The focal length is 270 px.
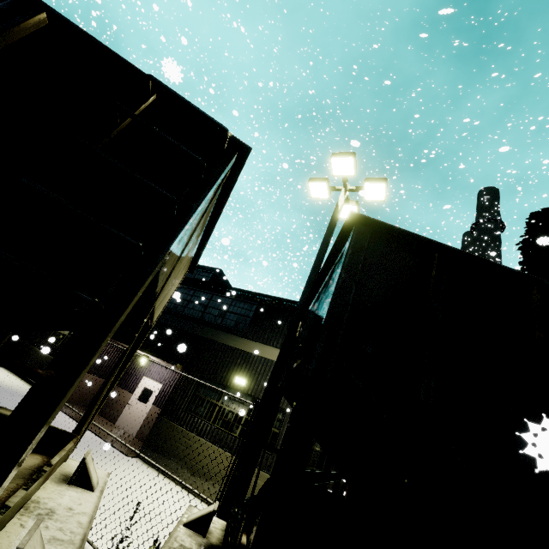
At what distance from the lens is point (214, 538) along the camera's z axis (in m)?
3.00

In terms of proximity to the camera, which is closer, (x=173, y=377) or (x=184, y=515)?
(x=184, y=515)

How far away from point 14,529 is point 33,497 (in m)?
0.52

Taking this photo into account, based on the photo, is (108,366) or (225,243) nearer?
(225,243)

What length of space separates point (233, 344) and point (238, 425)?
3.17 metres

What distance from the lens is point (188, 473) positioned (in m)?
9.59

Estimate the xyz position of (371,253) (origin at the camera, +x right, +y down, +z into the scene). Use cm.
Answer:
(76, -16, 215)

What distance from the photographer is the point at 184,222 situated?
1.76 m

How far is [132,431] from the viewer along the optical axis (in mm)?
13188

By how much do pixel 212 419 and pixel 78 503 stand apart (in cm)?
878

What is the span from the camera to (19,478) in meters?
2.44

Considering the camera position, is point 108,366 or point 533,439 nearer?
point 533,439

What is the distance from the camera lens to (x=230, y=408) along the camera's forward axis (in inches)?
416

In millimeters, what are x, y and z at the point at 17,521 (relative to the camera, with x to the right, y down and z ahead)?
(-1829, 1756, 1954)

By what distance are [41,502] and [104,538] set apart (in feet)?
14.1

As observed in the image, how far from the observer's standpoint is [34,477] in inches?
82.1

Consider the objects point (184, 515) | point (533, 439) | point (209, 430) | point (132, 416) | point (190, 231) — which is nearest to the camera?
point (533, 439)

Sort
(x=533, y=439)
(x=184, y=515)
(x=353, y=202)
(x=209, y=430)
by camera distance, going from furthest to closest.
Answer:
(x=209, y=430) > (x=353, y=202) > (x=184, y=515) > (x=533, y=439)

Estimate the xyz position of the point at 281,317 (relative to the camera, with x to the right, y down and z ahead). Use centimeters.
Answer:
(32, 190, 1203)

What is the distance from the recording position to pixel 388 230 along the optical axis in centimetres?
219

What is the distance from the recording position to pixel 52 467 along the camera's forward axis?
245cm

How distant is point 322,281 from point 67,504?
3175 mm

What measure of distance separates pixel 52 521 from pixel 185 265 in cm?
261
